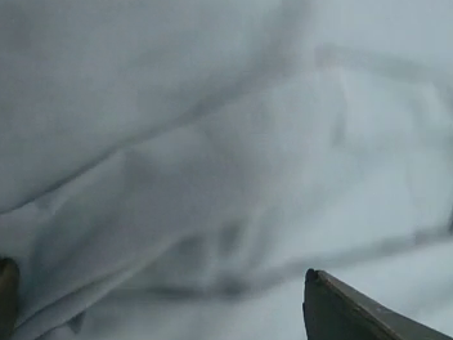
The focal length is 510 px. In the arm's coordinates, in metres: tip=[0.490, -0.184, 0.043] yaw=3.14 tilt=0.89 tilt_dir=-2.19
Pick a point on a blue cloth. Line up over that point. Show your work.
Blue cloth: at (180, 119)
Spot straight below the gripper: (118, 259)
Error right in the picture ~ 0.026 m
Error up in the picture ~ 0.046 m
Picture right, in the arm's axes = (cos(yaw), sin(yaw)) = (cos(3.14), sin(3.14)) = (-1.000, 0.002)
Picture up, in the arm's axes = (-sin(yaw), cos(yaw)) = (-0.002, -1.000)
Move = error right * picture right + error up * picture up = 0.026 * (-1.000, 0.002) + 0.046 * (-0.002, -1.000) = (-0.026, -0.046) m
Goal = tip + move = (0.490, -0.184) + (-0.026, -0.046) = (0.464, -0.230) m
Length of the move = sqrt((-0.026)**2 + (-0.046)**2) = 0.053 m
Lined up before the move (within 0.02 m)? 0.053 >= 0.02, so no
